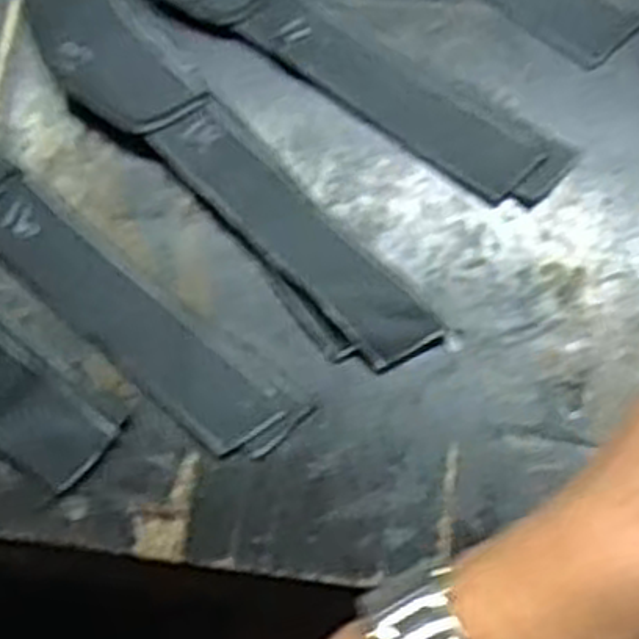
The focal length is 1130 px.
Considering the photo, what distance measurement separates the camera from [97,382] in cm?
37.1

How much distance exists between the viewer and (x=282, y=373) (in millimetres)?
372

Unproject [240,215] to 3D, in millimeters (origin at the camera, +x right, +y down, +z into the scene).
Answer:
(-26, -34, 383)

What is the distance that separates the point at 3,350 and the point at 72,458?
0.141ft

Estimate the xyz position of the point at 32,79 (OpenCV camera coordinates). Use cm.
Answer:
(-10.1, -8.4, 40.5)

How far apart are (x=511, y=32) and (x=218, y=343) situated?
0.16 metres

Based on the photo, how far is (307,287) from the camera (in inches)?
14.74

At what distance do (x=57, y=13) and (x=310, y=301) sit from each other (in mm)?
139

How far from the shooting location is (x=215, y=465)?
0.36 metres

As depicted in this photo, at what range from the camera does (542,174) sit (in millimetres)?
395

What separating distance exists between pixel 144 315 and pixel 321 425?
7.0 centimetres

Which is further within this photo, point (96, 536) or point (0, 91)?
point (0, 91)

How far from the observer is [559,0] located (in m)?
0.42

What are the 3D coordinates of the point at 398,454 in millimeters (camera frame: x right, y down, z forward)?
(26, 44, 365)

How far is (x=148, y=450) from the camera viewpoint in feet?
1.20

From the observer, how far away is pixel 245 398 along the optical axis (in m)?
0.37

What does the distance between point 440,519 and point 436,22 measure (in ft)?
0.59

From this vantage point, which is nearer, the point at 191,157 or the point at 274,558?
the point at 274,558

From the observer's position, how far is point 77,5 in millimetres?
407

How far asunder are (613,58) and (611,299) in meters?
0.09

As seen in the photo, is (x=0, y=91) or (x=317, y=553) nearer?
(x=317, y=553)
